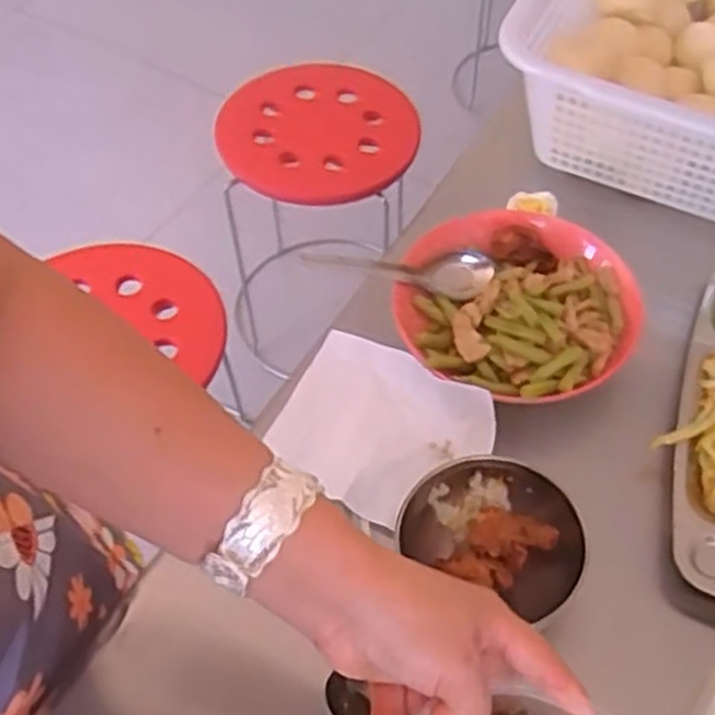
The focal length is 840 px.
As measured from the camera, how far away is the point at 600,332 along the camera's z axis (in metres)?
0.65

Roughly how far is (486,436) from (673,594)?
0.18m

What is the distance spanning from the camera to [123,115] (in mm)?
2126

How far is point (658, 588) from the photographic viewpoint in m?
0.59

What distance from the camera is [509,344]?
25.02 inches

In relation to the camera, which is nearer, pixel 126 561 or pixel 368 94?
pixel 126 561

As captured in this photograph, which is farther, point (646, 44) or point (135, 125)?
point (135, 125)

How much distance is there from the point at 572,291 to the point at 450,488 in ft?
0.65

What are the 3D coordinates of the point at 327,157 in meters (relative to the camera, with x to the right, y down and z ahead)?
(-0.041, -0.295, 1.267)

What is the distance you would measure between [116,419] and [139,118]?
6.213 feet

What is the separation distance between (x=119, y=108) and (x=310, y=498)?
195.5 cm

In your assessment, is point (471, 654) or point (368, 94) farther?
point (368, 94)

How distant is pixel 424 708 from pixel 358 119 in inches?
42.20

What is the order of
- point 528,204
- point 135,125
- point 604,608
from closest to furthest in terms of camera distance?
point 604,608
point 528,204
point 135,125

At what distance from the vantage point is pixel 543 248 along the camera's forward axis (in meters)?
0.70

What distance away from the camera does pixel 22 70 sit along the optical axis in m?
2.21

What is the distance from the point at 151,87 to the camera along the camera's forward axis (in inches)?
81.13

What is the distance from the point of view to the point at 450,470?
0.57 m

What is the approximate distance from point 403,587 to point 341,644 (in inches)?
1.47

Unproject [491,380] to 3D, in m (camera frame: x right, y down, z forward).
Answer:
(0.103, 0.018, 0.640)

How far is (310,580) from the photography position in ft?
1.19

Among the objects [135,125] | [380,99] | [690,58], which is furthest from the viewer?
[135,125]

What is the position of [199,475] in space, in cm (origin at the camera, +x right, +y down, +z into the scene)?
(-6.6, 5.0, 36.1)
